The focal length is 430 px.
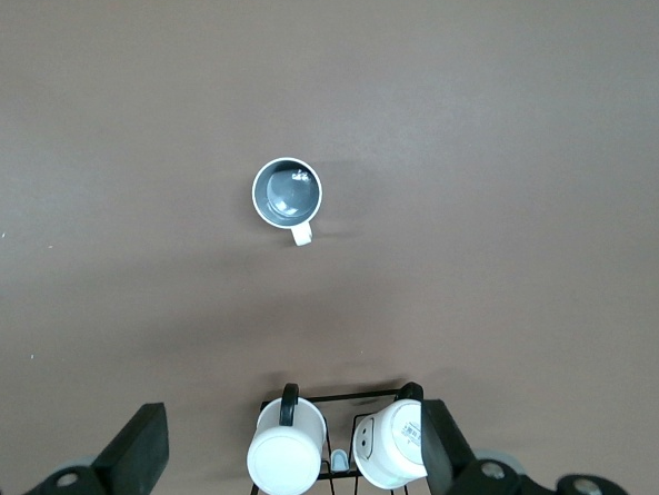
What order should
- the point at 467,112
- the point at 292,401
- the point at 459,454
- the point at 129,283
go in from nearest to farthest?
the point at 459,454 → the point at 292,401 → the point at 467,112 → the point at 129,283

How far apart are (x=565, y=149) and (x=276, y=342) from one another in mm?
482

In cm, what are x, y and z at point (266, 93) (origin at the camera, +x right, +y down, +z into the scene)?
(-8.5, -20.4, 57.3)

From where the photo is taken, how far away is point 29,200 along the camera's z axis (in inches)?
23.47

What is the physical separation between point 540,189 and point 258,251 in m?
0.399

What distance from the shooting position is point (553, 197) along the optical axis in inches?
23.33

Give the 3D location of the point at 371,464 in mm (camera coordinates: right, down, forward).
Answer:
(51, 264, 520)

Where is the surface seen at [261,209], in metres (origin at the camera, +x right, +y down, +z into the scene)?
(-0.085, -0.047, 0.538)

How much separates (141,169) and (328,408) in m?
0.439

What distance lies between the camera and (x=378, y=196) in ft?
1.948

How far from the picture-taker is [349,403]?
2.111 ft

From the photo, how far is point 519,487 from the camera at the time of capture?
9.9 centimetres

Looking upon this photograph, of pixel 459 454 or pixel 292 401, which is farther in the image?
pixel 292 401

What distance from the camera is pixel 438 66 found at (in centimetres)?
56.6

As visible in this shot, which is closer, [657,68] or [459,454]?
[459,454]

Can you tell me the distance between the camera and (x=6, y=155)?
0.586m

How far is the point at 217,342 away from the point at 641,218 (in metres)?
0.624

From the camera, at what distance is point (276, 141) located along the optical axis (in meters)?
0.583

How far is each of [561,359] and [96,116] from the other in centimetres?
74.4

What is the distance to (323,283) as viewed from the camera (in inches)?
24.15

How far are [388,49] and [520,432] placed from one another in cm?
58.5

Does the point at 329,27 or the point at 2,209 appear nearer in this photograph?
the point at 329,27

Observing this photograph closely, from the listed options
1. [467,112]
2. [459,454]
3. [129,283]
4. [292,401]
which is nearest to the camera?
[459,454]
